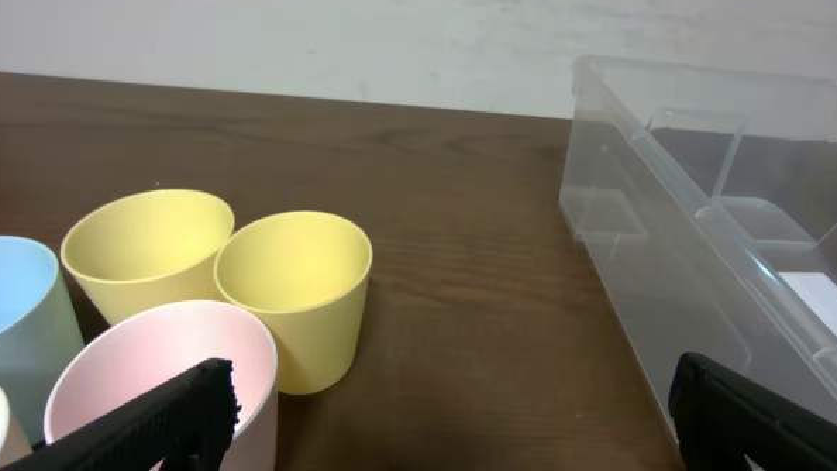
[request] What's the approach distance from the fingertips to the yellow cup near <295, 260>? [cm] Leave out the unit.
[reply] 16.4
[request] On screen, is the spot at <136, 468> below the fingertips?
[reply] yes
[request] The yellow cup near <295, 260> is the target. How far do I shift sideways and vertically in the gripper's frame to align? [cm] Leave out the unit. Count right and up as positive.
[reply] [-8.9, -7.1]
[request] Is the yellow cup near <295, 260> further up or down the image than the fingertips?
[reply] up
